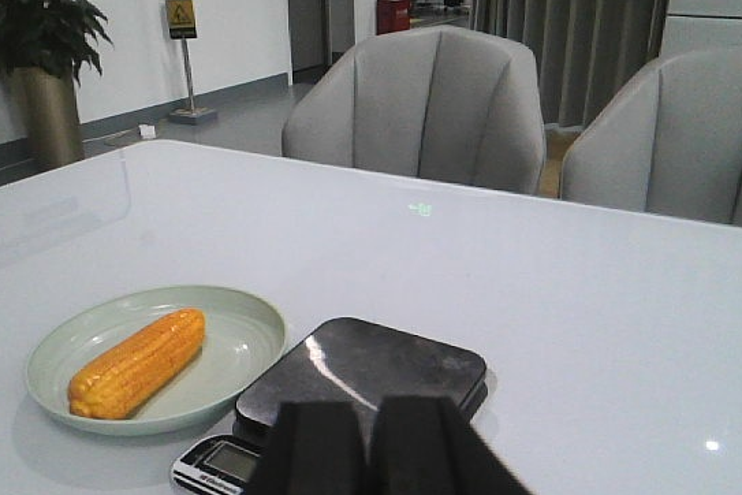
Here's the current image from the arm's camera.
The physical width of the corn at (131, 371) comes out to 0.043 metres.
The straight-line distance between the plate at (243, 342) and the corn at (131, 371) is 0.109 metres.
Tip to tip, the corn at (131, 371) measures about 0.126 metres.
The camera sees the corn at (131, 371) at a depth of 0.478 metres.
The camera is separated from the plate at (243, 342) by 0.564 metres.
